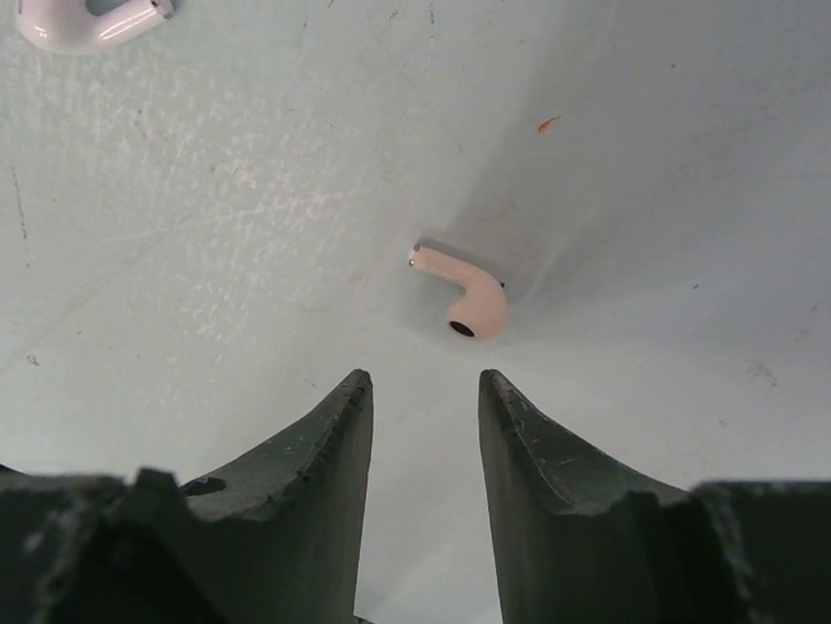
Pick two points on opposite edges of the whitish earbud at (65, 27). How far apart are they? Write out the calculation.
Real span ~ 2.8 cm
Endpoints: (17, 27), (155, 27)
Span in pixels = 155 - 17 = 138 px
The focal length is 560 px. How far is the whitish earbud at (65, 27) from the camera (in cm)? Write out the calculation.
Depth = focal length * real span / span in pixels = 560 * 2.8 / 138 = 11.4 cm
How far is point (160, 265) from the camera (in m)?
0.164
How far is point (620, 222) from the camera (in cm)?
14.0
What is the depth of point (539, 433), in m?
0.096
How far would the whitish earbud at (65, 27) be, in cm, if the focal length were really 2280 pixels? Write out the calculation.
Depth = focal length * real span / span in pixels = 2280 * 2.8 / 138 = 46.3 cm
